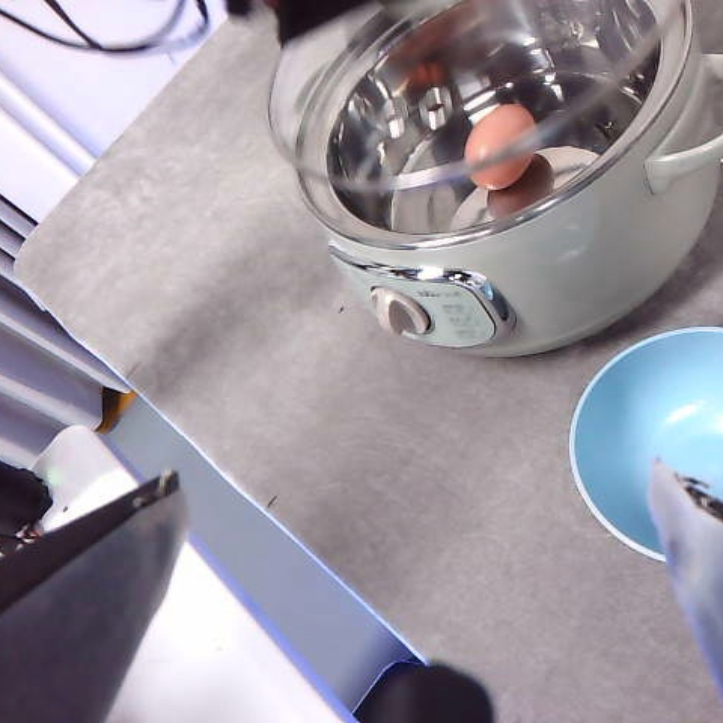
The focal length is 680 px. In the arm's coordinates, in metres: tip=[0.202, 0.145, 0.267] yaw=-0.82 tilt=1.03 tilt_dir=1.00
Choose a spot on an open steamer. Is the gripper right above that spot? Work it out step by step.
Open steamer: at (564, 288)
Spot straight below the gripper: (612, 697)
Gap right in the picture ~ 0.013 m (as if seen from straight overhead; perspective puts the point's pixel left of the landing spot)
Gap up in the picture ~ 0.186 m
Picture right, in the arm's axes = (cos(yaw), sin(yaw)) = (cos(-0.82), sin(-0.82)) = (0.682, -0.731)
Picture up, in the arm's axes = (-sin(yaw), cos(yaw)) = (0.731, 0.682)
Move = gap right * picture right + gap up * picture up = 0.013 * (0.682, -0.731) + 0.186 * (0.731, 0.682) = (0.145, 0.117) m
New position = tip + move = (0.202, 0.145) + (0.145, 0.117) = (0.347, 0.262) m
Distance to move = sqrt(0.145**2 + 0.117**2) = 0.186 m
Lined up (within 0.02 m)? 0.186 >= 0.02, so no
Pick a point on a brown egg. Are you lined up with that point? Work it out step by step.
Brown egg: at (499, 146)
Spot straight below the gripper: (612, 697)
Gap right in the picture ~ -0.011 m
Gap up in the picture ~ 0.291 m
Picture right, in the arm's axes = (cos(yaw), sin(yaw)) = (cos(-0.82), sin(-0.82)) = (0.682, -0.731)
Picture up, in the arm's axes = (-sin(yaw), cos(yaw)) = (0.731, 0.682)
Move = gap right * picture right + gap up * picture up = -0.011 * (0.682, -0.731) + 0.291 * (0.731, 0.682) = (0.205, 0.207) m
New position = tip + move = (0.202, 0.145) + (0.205, 0.207) = (0.407, 0.352) m
Distance to move = sqrt(0.205**2 + 0.207**2) = 0.291 m
Lined up (within 0.02 m)? 0.291 >= 0.02, so no
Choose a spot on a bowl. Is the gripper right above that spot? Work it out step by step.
Bowl: at (710, 437)
Spot straight below the gripper: (612, 697)
Gap right in the picture ~ 0.071 m
Gap up in the picture ~ 0.120 m
Picture right, in the arm's axes = (cos(yaw), sin(yaw)) = (cos(-0.82), sin(-0.82)) = (0.682, -0.731)
Picture up, in the arm's axes = (-sin(yaw), cos(yaw)) = (0.731, 0.682)
Move = gap right * picture right + gap up * picture up = 0.071 * (0.682, -0.731) + 0.120 * (0.731, 0.682) = (0.136, 0.030) m
New position = tip + move = (0.202, 0.145) + (0.136, 0.030) = (0.338, 0.175) m
Distance to move = sqrt(0.136**2 + 0.030**2) = 0.139 m
Lined up (within 0.02 m)? 0.139 >= 0.02, so no
